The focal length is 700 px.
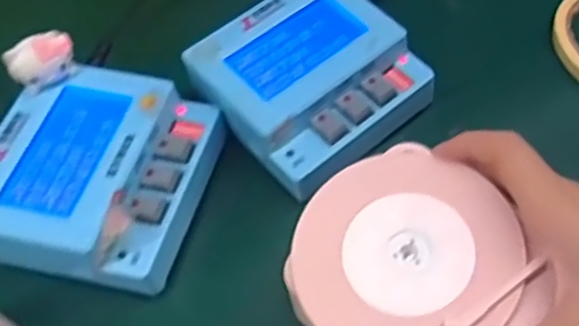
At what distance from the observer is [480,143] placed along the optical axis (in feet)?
1.03

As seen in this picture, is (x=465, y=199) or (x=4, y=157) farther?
(x=4, y=157)

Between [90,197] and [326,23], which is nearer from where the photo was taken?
[90,197]

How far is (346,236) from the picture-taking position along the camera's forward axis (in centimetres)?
31.8

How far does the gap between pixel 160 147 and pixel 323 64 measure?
0.10 m

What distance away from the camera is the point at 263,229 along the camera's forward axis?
1.253ft

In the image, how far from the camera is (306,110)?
0.37 meters

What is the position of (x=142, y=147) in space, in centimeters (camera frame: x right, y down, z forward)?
(-7.1, -0.8, 36.4)

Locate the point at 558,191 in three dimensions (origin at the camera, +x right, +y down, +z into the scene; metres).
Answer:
(0.114, 0.012, 0.286)

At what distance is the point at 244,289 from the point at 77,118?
122mm

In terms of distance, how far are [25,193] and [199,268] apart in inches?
3.55

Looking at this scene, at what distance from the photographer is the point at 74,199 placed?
1.160ft

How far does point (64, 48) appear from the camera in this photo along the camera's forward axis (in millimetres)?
378

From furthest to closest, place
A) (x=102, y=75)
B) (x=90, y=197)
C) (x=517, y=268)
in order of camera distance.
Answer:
(x=102, y=75) → (x=90, y=197) → (x=517, y=268)

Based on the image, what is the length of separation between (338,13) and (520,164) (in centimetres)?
15.1

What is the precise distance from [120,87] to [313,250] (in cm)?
14.3

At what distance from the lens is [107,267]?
1.140ft

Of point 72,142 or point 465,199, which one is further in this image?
point 72,142

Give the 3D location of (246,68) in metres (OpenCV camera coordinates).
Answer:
(-0.022, -0.051, 0.385)

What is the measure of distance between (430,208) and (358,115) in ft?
0.25

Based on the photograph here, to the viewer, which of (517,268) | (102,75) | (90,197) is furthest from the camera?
(102,75)

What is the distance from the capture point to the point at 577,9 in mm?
425

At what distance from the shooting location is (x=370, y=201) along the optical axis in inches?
12.91
